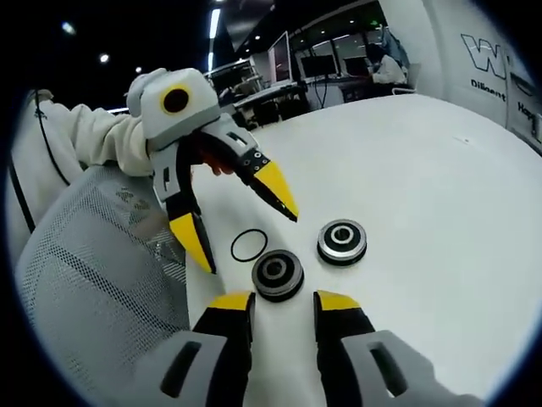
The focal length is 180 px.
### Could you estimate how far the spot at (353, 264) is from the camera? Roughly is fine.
The depth is 5 in.

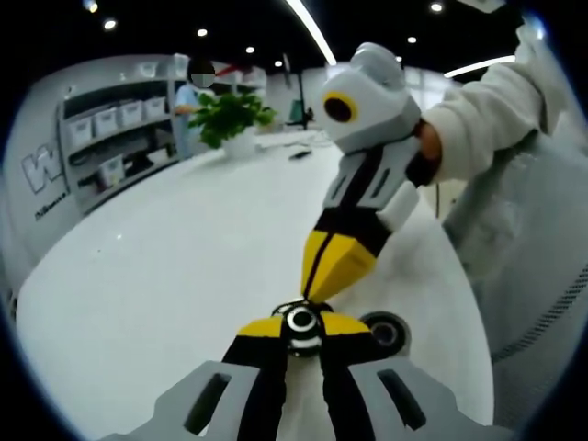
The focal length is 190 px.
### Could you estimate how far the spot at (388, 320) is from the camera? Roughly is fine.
The depth is 4 in.

